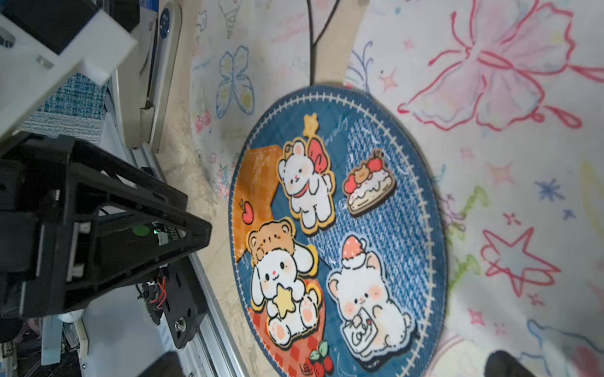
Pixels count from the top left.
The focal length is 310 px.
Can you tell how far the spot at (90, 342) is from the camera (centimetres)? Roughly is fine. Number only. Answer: 66
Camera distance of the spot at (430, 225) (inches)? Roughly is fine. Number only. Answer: 5
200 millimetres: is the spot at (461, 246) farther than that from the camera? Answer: No.
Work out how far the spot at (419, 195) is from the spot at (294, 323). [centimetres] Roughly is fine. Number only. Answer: 12
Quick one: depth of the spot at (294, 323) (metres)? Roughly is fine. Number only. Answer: 0.21
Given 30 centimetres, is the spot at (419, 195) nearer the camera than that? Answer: Yes.
